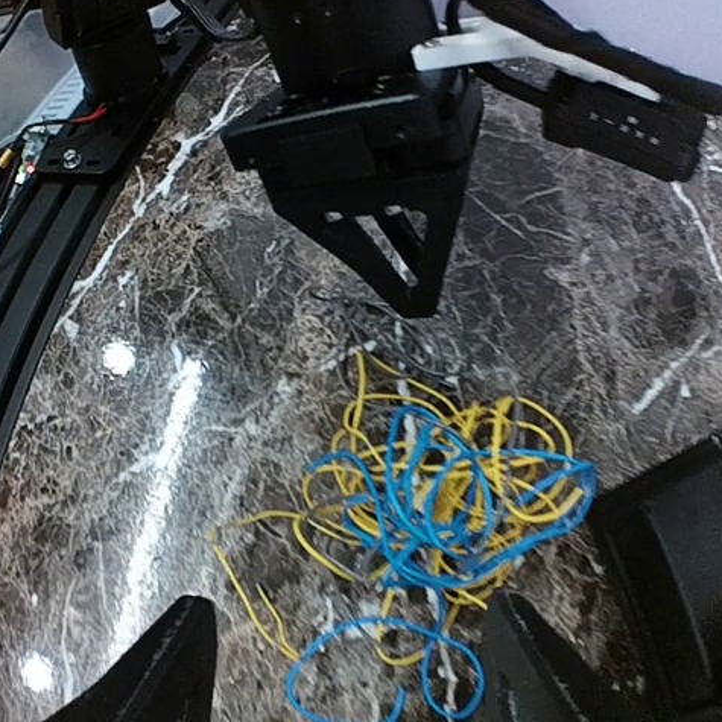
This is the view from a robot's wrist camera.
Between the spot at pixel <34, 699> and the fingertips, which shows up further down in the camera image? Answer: In the camera image, the spot at pixel <34, 699> appears further down.
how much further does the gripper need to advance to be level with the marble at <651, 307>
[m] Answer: The marble at <651, 307> is 0.201 meters ahead.
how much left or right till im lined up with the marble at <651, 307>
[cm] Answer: About 18.1 centimeters right.
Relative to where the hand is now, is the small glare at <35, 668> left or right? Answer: That's left.
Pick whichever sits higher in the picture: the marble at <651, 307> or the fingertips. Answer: The marble at <651, 307> is higher in the picture.
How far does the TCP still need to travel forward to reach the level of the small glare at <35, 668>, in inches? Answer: Still 1.6 inches.
